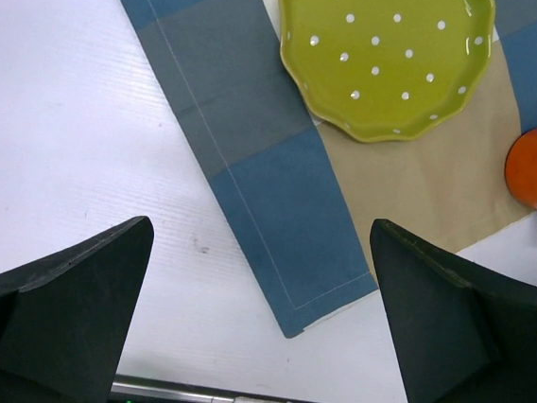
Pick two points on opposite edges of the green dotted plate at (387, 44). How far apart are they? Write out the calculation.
True size ≈ 18.9 cm
Edges: (281, 45), (491, 45)
Size in pixels = 491 − 281 = 210 px
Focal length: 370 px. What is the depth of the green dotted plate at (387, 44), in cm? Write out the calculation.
Distance from the camera = focal length × true size ÷ size in pixels = 370 × 18.9 ÷ 210 = 33.3 cm
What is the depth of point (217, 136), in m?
0.33
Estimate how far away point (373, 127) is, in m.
0.34
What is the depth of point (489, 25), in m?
0.32
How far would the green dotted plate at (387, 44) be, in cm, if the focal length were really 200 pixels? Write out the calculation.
Distance from the camera = focal length × true size ÷ size in pixels = 200 × 18.9 ÷ 210 = 18.0 cm
